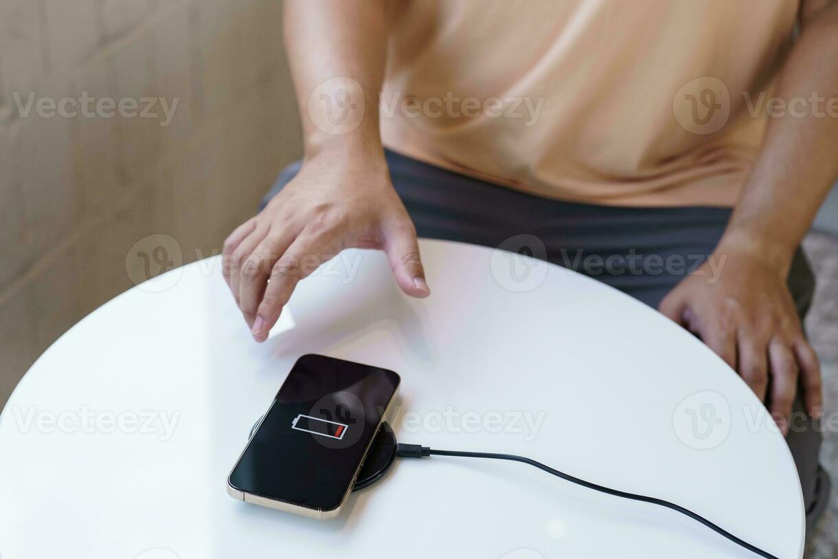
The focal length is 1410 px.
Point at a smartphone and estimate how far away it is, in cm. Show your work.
Pixel: (313, 438)
Edge pixels: (261, 505), (370, 367)
Size in the image = √((370 − 261)² + (505 − 367)²) = 176 px
Physical size ≈ 12.5 cm
Distance = focal length × physical size / size in the image = 1410 × 12.5 / 176 = 100.1 cm
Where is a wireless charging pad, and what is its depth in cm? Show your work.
Pixel: (374, 457)
Edge pixels: (251, 434), (394, 458)
Size in the image = √((394 − 251)² + (458 − 434)²) = 145 px
Physical size ≈ 10.4 cm
Distance = focal length × physical size / size in the image = 1410 × 10.4 / 145 = 101.1 cm
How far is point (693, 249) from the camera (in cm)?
134.2
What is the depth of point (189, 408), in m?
1.056
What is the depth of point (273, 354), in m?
1.108
